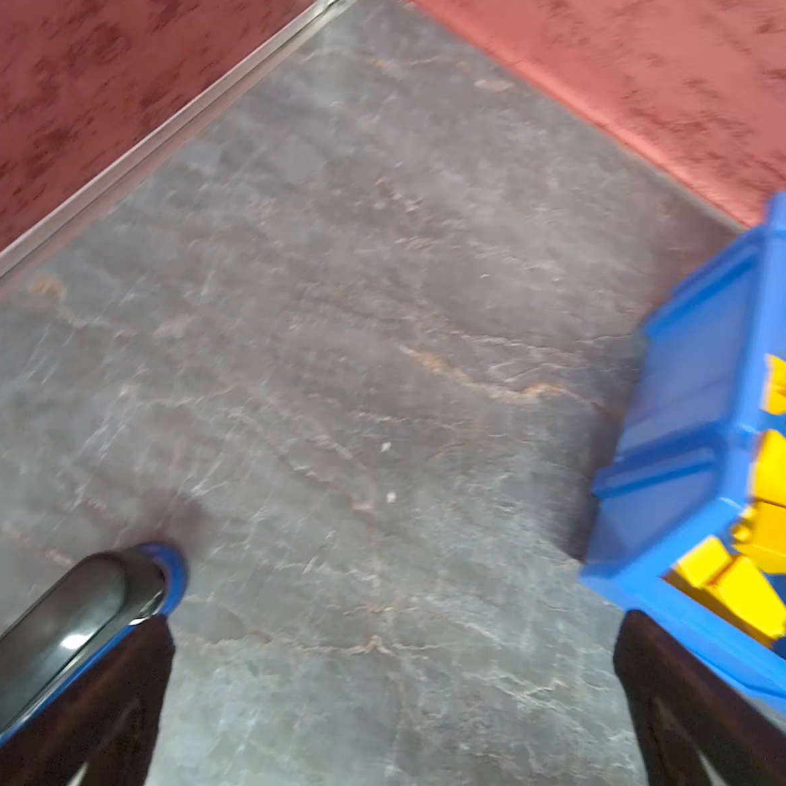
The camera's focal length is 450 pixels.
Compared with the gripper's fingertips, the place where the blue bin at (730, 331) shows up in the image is higher.
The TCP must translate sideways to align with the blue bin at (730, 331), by 19.4 cm right.
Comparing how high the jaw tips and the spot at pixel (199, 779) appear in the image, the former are higher.
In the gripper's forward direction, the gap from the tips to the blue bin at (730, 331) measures 17.6 cm.
